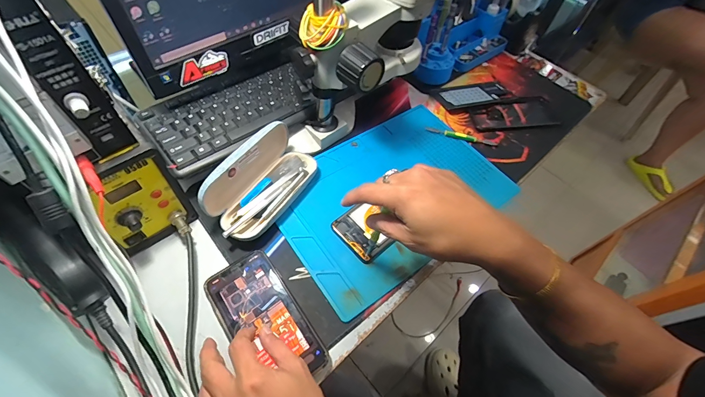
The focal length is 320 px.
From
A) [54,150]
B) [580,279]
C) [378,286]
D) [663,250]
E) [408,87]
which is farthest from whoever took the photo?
[663,250]

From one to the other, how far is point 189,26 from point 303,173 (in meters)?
0.228

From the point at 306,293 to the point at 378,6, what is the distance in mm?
384

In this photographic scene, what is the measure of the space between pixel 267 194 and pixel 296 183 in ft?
0.144

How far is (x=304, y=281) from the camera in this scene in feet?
1.308

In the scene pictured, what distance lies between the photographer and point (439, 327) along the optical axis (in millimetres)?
1026

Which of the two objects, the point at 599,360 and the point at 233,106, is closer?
the point at 599,360

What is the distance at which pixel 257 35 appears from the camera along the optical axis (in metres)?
0.460

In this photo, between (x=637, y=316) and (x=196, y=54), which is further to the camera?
(x=196, y=54)

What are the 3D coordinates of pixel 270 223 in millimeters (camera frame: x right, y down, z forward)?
(-106, 32, 414)

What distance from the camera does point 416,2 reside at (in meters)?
0.403

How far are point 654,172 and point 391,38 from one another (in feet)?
5.551

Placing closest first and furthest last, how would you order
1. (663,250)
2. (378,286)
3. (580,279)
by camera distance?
(580,279) < (378,286) < (663,250)

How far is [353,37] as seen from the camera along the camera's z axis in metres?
0.396

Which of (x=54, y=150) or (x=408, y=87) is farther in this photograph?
(x=408, y=87)

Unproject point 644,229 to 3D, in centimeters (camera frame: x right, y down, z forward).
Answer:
(81.3, 8.6, 89.6)

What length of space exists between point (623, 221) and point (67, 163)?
192.2cm

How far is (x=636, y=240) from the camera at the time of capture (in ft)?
2.937

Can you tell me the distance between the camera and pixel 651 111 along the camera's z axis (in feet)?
5.682

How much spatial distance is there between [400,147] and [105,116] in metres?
0.388

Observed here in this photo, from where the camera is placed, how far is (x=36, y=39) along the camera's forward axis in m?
0.226

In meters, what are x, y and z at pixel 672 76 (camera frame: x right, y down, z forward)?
(1.702, -0.646, 1.714)

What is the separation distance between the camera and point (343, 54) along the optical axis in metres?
0.390
